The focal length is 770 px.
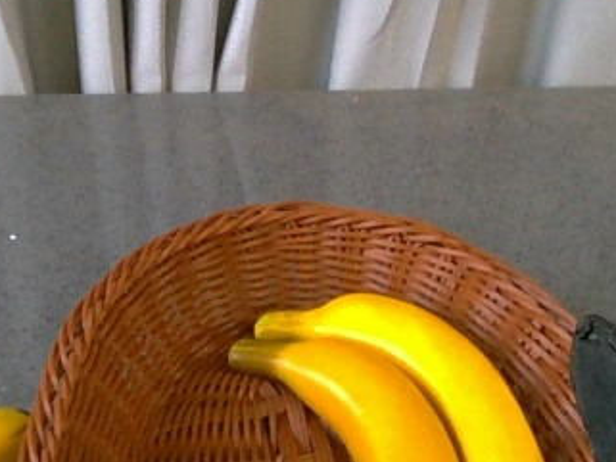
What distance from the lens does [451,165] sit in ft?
1.97

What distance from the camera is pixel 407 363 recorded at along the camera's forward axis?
1.197 ft

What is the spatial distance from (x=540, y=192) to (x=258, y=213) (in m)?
0.26

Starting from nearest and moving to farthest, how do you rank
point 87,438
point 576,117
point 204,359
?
point 87,438
point 204,359
point 576,117

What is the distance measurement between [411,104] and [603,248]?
21.8 cm

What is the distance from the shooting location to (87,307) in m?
0.35

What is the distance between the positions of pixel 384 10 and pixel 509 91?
0.506 ft

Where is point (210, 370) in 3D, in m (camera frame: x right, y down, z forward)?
(-0.051, 0.071, 0.395)

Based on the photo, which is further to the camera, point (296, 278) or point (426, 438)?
point (296, 278)

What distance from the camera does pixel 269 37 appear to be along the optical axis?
652 millimetres

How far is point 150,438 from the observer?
1.178 ft

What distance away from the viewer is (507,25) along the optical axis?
26.96 inches

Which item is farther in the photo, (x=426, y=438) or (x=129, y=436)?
(x=129, y=436)

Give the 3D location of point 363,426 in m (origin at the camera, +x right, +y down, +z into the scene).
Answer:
(0.022, 0.081, 0.333)

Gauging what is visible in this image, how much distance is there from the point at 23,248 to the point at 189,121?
7.87 inches

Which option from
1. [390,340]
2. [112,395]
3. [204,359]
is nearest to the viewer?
[112,395]

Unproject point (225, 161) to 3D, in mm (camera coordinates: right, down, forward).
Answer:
(-64, -53, 584)

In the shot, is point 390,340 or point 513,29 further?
point 513,29

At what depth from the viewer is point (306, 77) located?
69.5 centimetres

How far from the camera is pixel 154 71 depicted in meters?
0.65

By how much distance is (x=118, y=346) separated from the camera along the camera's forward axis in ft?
1.17

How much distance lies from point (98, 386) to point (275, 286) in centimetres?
12.1

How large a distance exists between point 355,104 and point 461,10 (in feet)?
0.39
